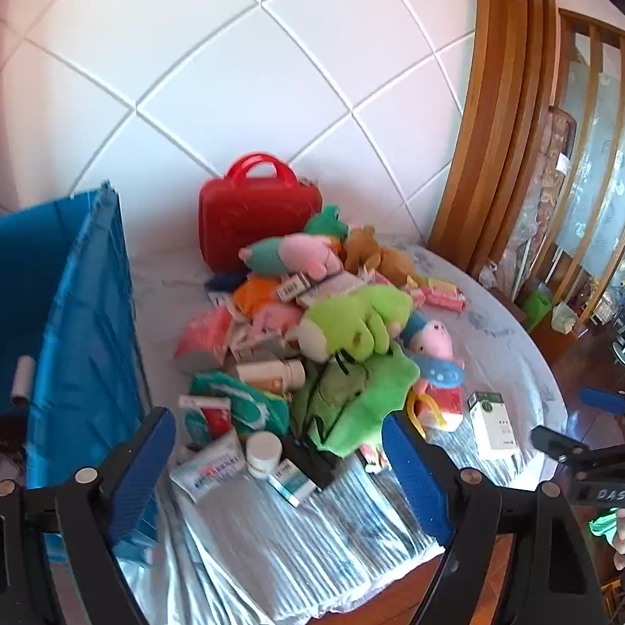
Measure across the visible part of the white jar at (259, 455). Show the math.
Actual size ≈ 4.5 cm
Edges: (245, 455), (281, 455)
Apparent size = 281 - 245 = 36 px
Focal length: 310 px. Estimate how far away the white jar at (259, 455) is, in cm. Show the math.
Distance from the camera = focal length · actual size / apparent size = 310 · 4.5 / 36 = 38.8 cm
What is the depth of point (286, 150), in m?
0.754
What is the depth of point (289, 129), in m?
0.712
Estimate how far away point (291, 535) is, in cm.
34.8
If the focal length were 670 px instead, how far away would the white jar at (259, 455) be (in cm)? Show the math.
Distance from the camera = focal length · actual size / apparent size = 670 · 4.5 / 36 = 83.8 cm
